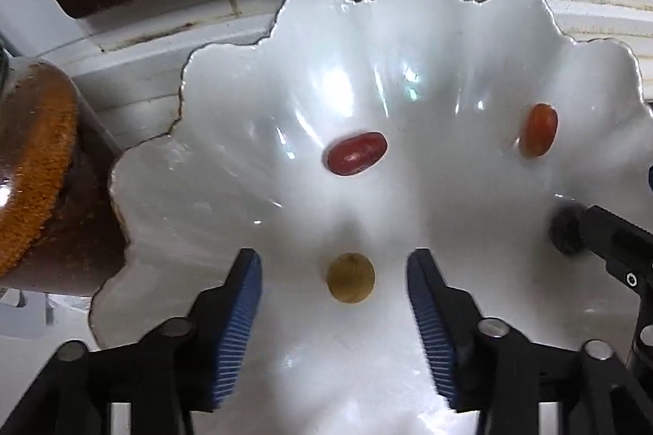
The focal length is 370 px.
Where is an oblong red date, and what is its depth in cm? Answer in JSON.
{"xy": [353, 154], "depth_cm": 18.8}
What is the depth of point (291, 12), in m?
0.174
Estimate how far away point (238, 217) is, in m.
0.178
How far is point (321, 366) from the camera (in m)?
0.156
